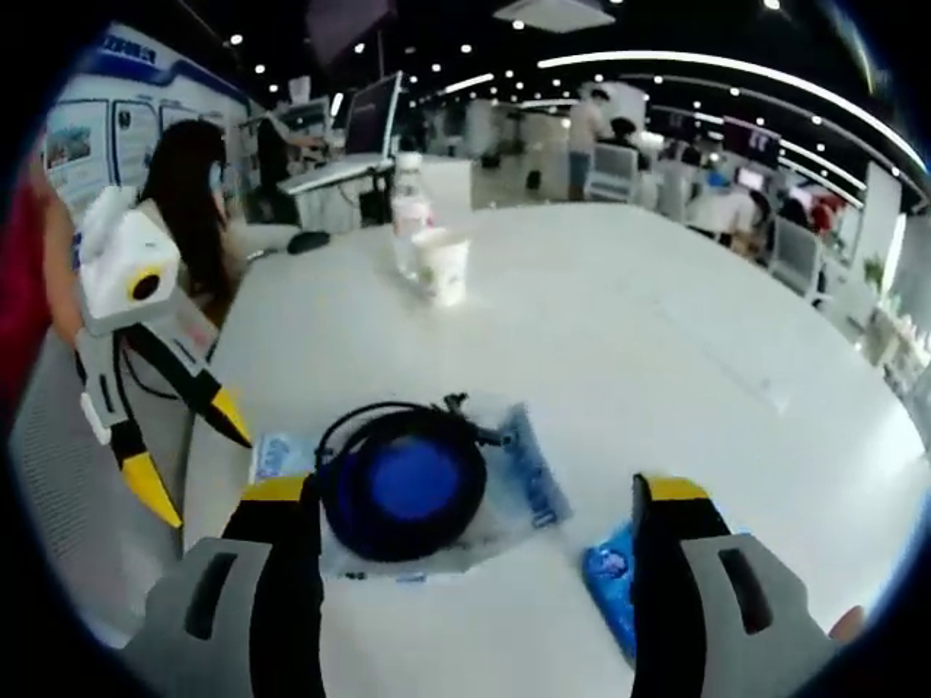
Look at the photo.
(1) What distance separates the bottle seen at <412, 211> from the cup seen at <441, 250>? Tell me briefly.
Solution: Just about 0.095 metres.
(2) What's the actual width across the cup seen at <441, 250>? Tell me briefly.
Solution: roughly 0.056 metres
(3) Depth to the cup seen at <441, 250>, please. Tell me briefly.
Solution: 0.327 metres, roughly.
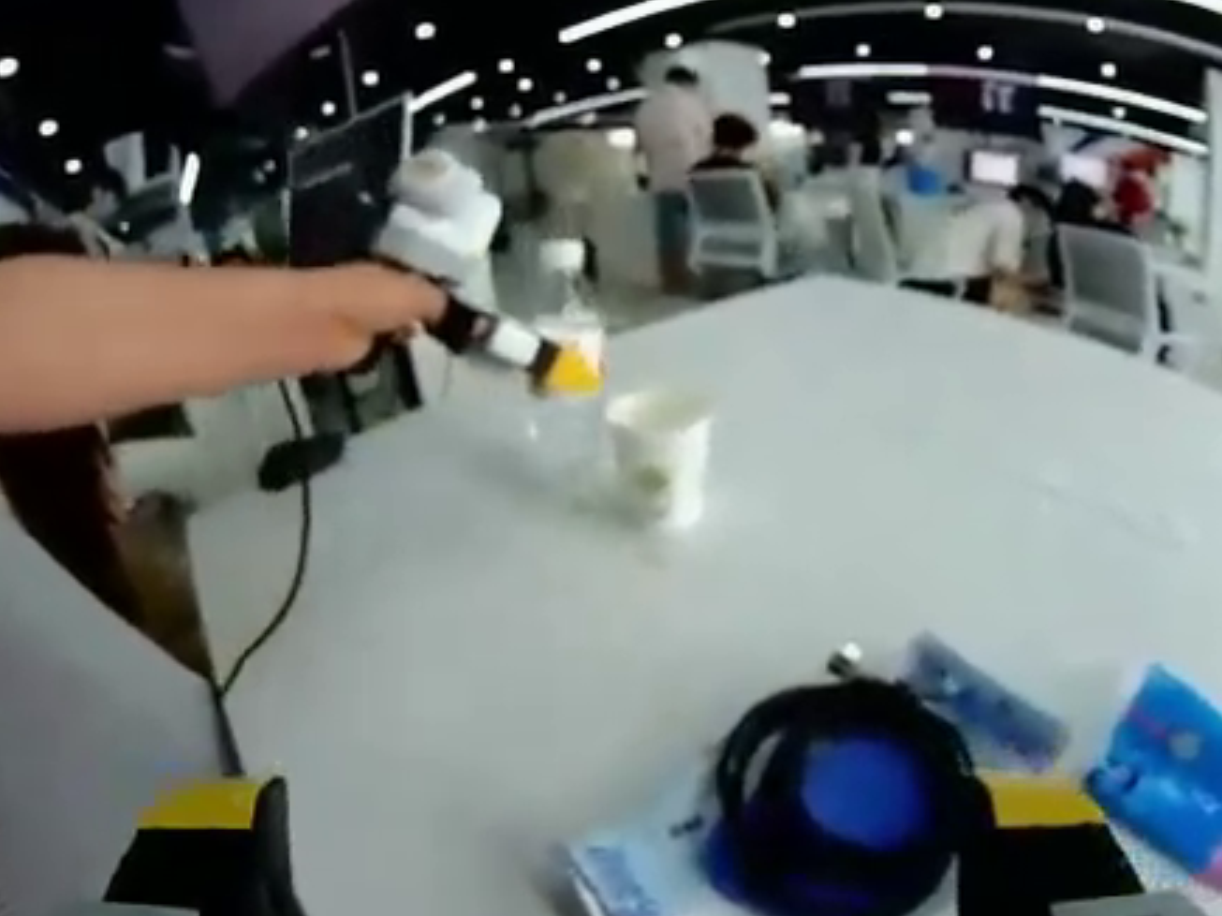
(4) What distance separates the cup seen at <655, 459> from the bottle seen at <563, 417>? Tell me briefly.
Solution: Just about 0.088 metres.
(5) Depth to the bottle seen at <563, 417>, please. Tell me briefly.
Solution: 0.427 metres, roughly.
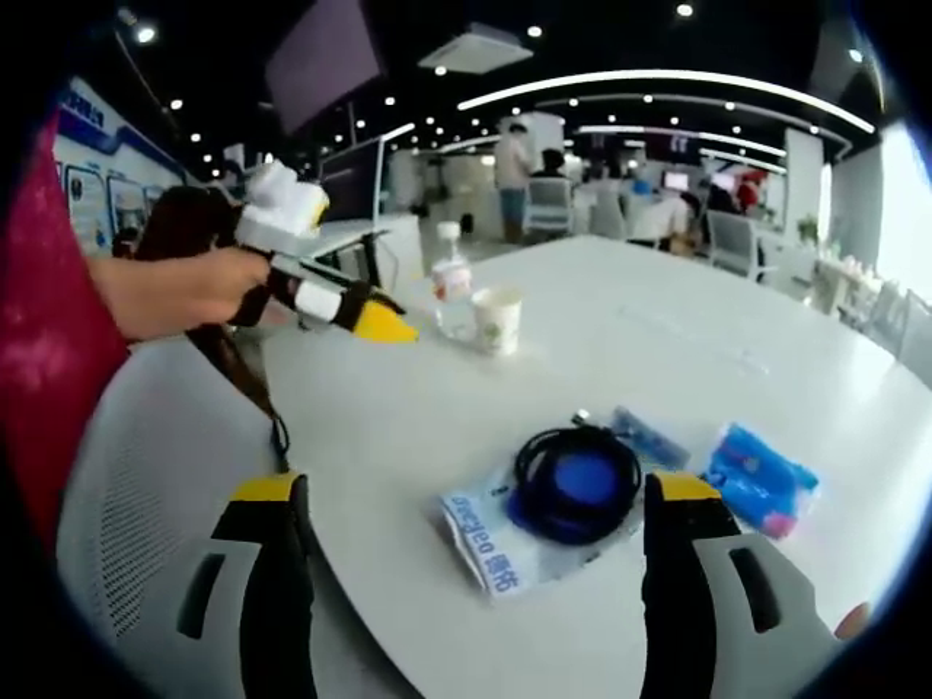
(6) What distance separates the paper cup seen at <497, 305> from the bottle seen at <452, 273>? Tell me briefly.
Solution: Just about 0.081 metres.
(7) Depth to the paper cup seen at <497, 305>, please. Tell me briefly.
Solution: 0.443 metres, roughly.
